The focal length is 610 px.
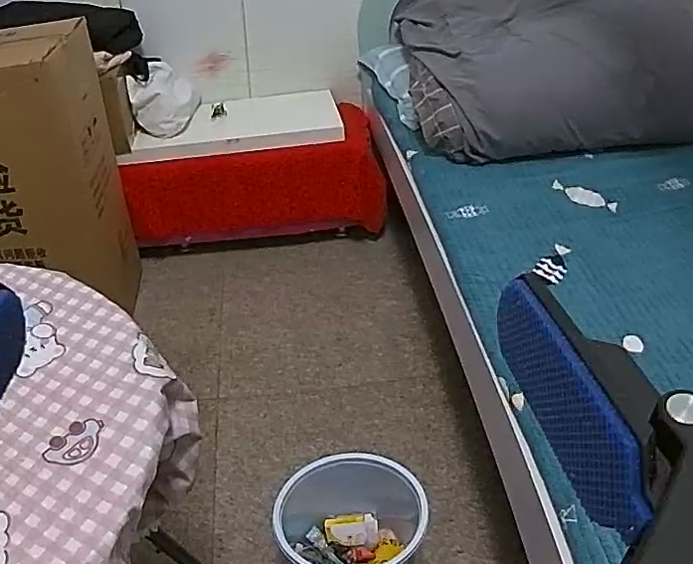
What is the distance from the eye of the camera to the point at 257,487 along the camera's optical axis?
4.229ft

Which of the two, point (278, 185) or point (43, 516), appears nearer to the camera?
point (43, 516)

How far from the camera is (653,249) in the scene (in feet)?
3.843

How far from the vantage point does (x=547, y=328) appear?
10.9cm

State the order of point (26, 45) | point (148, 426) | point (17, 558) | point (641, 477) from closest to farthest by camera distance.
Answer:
1. point (641, 477)
2. point (17, 558)
3. point (148, 426)
4. point (26, 45)

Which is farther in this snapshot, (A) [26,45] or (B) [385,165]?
(B) [385,165]

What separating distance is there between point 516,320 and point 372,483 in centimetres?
102.4

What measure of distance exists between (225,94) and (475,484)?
4.758 feet

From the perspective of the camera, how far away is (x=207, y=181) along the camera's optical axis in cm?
174.3

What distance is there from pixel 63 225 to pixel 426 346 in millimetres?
970

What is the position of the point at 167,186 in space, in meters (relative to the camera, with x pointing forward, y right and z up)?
(1.732, -0.523, 0.271)

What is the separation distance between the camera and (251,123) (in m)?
1.814

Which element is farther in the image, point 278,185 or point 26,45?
point 278,185

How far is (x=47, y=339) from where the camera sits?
65.5cm

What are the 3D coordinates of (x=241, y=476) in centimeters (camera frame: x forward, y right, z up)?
(131.0, -21.6, -44.3)

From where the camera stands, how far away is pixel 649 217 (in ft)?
4.124

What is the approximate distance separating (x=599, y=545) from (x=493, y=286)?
55.3 centimetres

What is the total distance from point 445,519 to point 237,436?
512 mm

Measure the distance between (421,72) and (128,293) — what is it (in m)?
1.017

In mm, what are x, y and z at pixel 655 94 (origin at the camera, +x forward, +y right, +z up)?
(1376, 802, 419)

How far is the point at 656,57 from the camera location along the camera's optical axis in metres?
1.353

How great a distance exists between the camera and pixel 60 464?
526mm

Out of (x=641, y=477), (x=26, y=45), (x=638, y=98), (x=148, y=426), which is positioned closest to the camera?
(x=641, y=477)
